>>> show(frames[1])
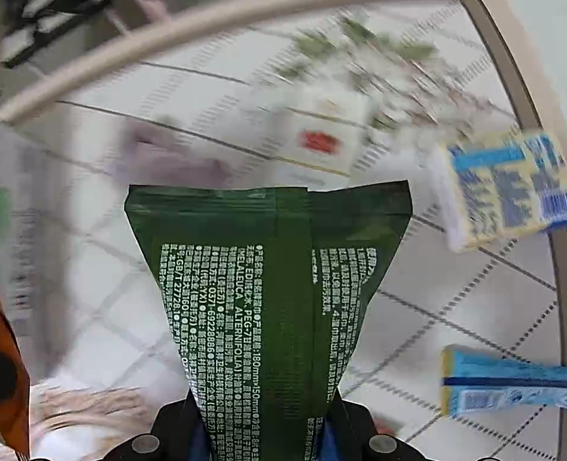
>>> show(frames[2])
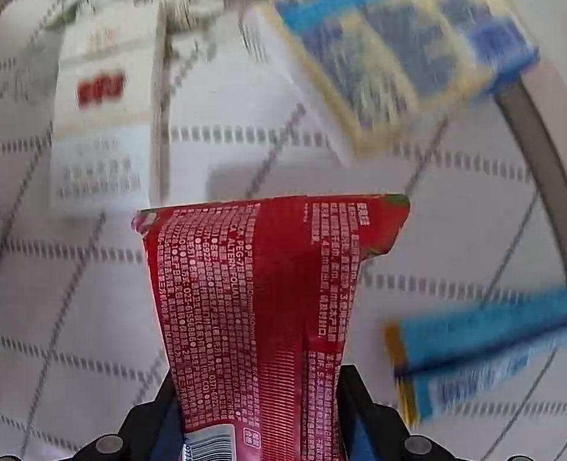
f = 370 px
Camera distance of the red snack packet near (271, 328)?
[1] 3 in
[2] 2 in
[1] 3 in
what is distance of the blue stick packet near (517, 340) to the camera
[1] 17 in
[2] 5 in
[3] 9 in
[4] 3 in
[2] 5 in
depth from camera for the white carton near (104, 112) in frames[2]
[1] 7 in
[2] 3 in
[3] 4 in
[1] 7 in
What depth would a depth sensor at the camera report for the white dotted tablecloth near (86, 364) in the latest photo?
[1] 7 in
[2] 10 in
[1] 7 in
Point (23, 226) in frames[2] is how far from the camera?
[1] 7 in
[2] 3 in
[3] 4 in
[1] 7 in
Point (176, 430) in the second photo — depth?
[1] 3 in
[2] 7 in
[1] 3 in
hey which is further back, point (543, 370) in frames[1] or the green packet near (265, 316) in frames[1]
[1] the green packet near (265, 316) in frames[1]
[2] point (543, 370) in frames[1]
[2] point (543, 370) in frames[1]
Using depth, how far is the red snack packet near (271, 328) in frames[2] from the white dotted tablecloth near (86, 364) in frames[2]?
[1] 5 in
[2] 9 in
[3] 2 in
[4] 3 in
[1] 5 in
